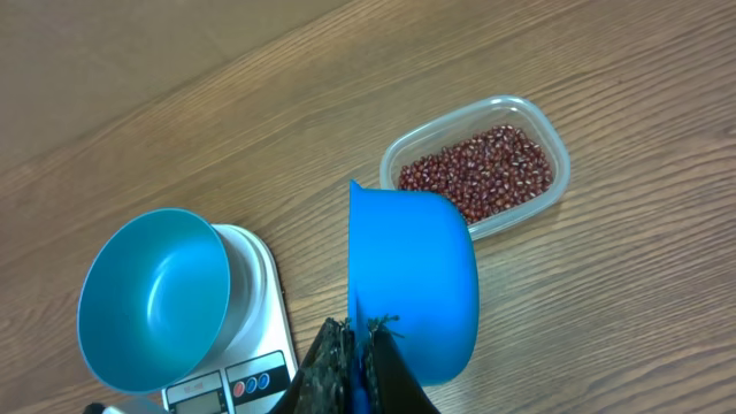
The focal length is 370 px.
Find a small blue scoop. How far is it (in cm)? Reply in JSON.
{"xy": [412, 282], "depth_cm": 9.6}
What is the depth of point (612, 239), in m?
0.353
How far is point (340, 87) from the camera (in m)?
0.491
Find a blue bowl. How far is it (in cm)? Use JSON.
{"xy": [154, 298], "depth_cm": 41.1}
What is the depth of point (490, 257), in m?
0.377
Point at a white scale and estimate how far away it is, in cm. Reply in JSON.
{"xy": [238, 384], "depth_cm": 38.2}
